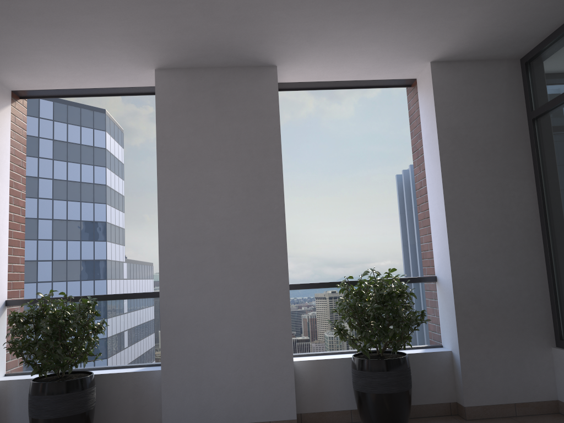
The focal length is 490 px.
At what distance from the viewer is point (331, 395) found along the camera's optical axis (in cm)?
386

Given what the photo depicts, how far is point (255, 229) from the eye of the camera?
152 inches

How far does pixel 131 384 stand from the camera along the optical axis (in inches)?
149

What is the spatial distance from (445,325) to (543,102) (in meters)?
1.97

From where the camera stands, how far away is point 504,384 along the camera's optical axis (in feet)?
12.5

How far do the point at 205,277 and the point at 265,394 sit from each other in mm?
994

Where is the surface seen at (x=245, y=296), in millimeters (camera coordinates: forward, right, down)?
(3781, -279, 659)

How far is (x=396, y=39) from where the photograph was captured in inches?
146

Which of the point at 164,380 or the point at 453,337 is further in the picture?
the point at 453,337

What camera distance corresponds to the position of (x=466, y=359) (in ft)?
12.5

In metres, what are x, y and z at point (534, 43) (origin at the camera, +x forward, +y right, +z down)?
(3.89, 2.01, -1.34)

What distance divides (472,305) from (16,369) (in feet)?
12.1

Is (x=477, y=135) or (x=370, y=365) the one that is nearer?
(x=370, y=365)

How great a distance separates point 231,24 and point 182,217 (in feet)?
4.86

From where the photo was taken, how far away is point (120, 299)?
4058mm

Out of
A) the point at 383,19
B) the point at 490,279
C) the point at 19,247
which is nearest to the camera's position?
the point at 383,19

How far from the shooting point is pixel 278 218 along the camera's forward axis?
3.88m

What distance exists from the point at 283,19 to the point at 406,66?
138 centimetres

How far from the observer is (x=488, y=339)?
3844mm

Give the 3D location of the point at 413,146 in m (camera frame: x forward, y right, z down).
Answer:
(4.64, 1.25, -0.61)

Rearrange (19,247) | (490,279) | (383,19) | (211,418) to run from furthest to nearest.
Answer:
(19,247), (490,279), (211,418), (383,19)

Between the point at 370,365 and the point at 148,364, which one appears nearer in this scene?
the point at 370,365

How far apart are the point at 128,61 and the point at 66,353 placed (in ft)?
7.55
